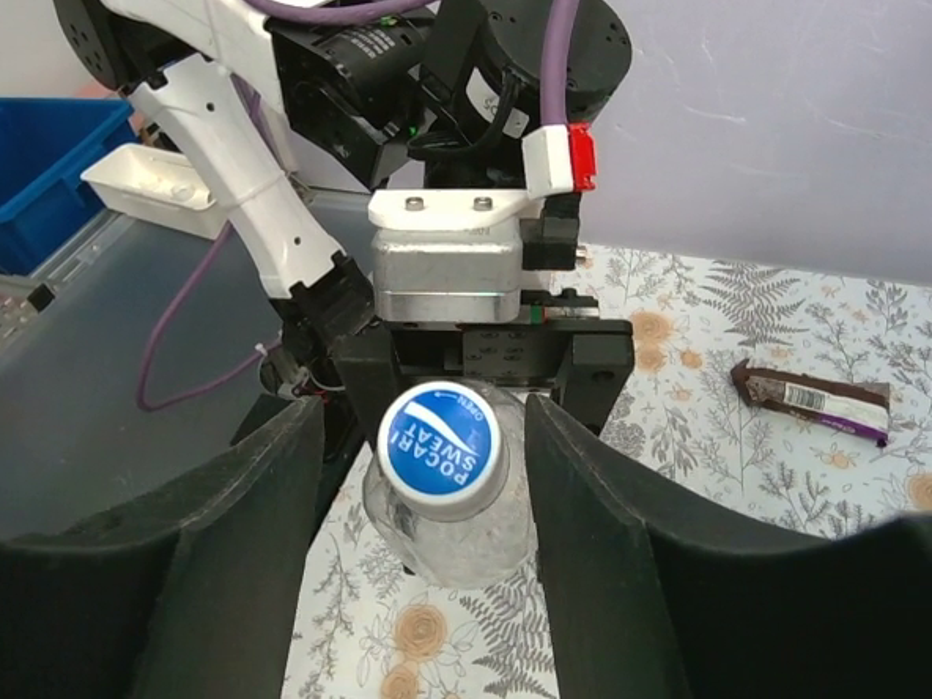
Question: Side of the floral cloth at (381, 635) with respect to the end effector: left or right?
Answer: Left

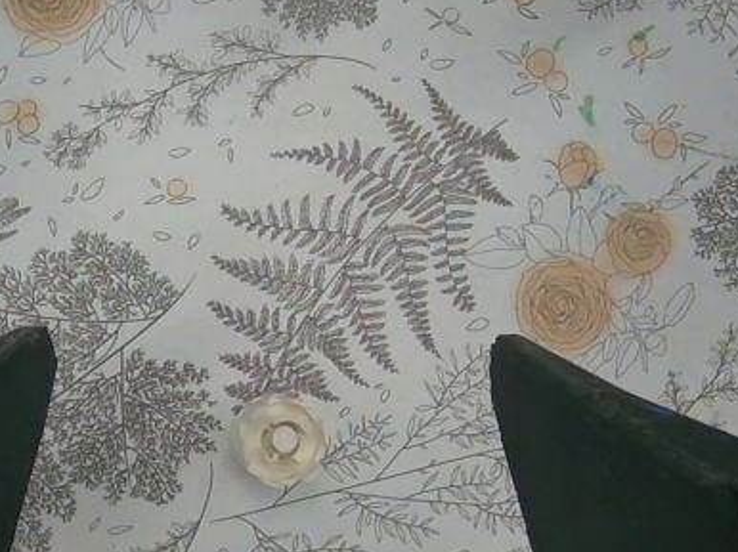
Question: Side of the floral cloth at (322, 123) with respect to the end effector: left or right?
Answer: Right

